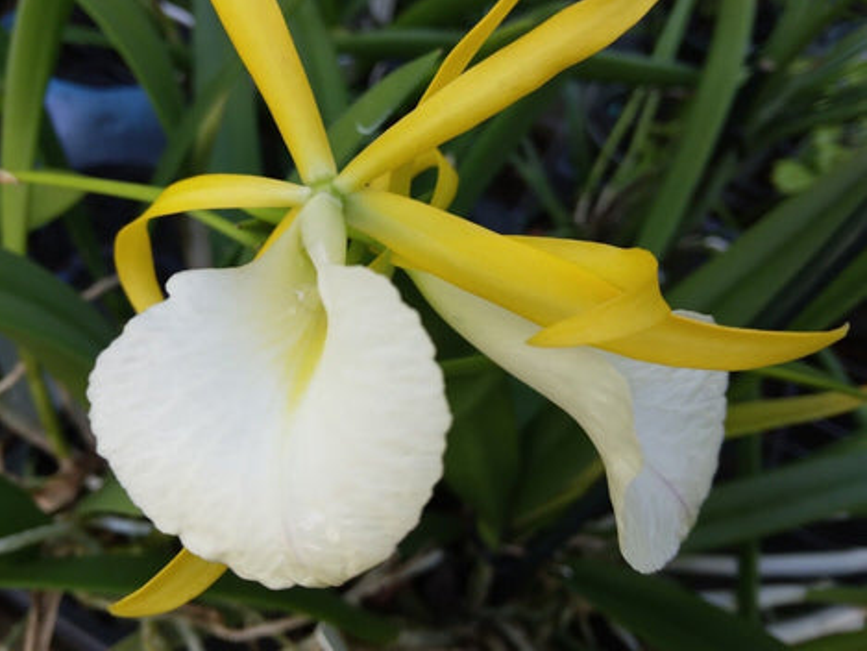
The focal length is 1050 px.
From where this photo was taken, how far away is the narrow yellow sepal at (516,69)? 13.8 centimeters
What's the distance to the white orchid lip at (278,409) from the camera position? 13.6 centimeters
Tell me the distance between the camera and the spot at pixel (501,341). 14.0 centimeters
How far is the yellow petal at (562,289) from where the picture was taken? 12.8 centimeters
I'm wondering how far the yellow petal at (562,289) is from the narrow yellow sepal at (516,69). 3.1 centimeters
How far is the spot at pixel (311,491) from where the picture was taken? 12.7 centimeters
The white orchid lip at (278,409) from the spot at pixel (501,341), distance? 3.1 centimeters
